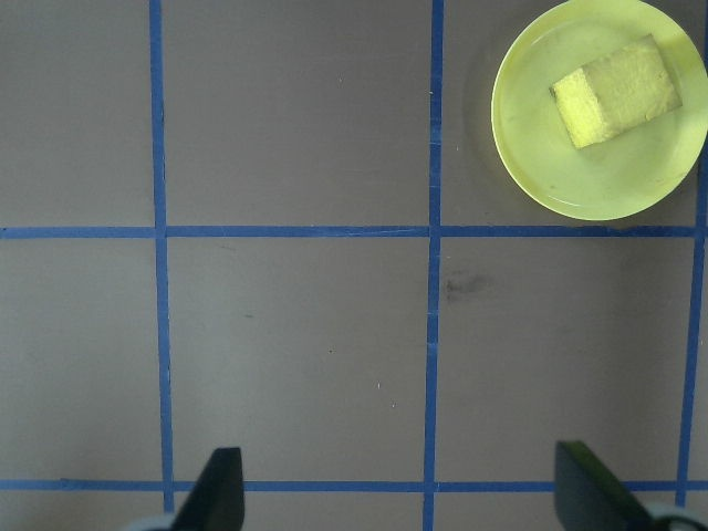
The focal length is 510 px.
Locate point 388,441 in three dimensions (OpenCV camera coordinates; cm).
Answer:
(2.8, 16.5, 47.5)

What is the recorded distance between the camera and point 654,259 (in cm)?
45.8

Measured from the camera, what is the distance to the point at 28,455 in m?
0.48

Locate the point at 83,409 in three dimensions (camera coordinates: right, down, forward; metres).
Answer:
(-0.254, 0.134, 0.471)

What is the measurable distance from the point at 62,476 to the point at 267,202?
1.058ft

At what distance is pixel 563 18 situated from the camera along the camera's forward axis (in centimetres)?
42.8

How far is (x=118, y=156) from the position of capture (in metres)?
0.45

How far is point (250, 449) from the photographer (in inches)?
18.74

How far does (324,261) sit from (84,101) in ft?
0.82

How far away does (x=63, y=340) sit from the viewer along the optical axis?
18.28 inches

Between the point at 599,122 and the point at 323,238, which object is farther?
the point at 323,238

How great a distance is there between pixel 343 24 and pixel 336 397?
0.33 m

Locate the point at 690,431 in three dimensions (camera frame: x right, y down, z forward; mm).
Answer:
(311, 156, 476)

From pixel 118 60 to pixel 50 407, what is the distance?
320 mm

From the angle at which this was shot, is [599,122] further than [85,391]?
No

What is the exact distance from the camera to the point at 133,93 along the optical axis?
441 millimetres

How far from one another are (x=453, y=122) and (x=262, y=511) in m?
0.40

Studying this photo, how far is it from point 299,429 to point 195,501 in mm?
372

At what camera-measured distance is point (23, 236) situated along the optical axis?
0.45 metres

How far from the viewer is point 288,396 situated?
47.0cm

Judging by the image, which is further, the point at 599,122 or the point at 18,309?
the point at 18,309
